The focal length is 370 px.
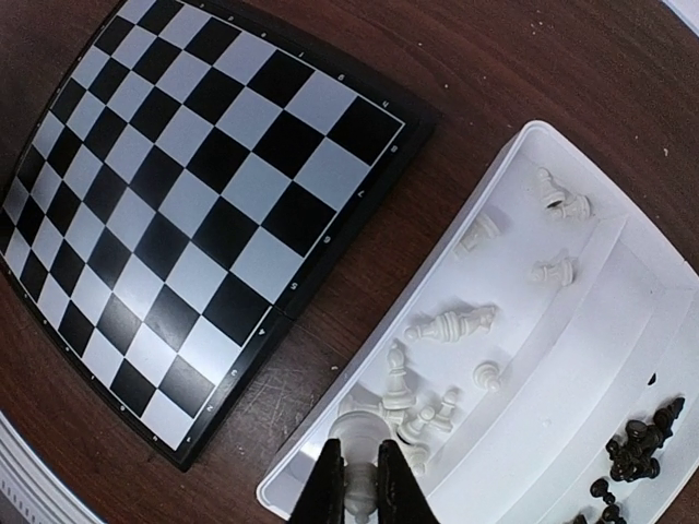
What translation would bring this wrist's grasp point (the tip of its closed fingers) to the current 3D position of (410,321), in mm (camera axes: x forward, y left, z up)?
(122, -31, 18)

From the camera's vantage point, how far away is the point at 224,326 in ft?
0.680

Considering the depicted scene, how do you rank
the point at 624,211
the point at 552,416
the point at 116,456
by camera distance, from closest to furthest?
1. the point at 624,211
2. the point at 552,416
3. the point at 116,456

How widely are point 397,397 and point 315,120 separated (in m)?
0.167

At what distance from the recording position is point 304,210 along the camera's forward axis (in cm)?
20.5

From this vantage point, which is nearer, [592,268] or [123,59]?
[592,268]

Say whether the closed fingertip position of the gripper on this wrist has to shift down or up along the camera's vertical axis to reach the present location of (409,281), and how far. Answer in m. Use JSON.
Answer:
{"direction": "up", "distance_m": 0.041}

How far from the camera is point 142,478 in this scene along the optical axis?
0.748 ft

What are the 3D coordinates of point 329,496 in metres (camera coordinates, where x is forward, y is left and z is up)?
(0.065, 0.005, -0.048)

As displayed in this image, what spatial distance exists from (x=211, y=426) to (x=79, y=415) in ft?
0.466

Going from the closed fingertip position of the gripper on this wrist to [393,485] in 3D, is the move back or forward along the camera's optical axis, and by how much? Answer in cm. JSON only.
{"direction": "back", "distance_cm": 2.4}

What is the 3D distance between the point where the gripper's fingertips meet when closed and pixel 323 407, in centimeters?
10.0

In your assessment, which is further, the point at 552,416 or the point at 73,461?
the point at 73,461

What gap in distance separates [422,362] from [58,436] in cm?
32.4

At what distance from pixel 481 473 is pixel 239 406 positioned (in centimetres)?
16.7

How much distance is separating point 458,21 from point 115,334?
0.320 meters

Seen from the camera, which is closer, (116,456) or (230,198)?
(230,198)

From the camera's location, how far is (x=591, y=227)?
0.682ft

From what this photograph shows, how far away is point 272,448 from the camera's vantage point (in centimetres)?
22.3

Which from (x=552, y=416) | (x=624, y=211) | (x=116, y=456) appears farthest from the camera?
(x=116, y=456)

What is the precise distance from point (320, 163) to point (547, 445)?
0.776 feet

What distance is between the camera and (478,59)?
0.710 ft

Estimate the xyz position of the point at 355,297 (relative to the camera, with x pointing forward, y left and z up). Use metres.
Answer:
(0.220, 0.000, -0.023)

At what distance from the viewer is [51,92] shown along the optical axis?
0.235 m

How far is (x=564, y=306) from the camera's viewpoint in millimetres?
193

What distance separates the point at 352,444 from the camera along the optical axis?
0.093 metres

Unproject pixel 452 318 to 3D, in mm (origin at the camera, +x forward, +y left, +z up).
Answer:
(212, -58, -35)
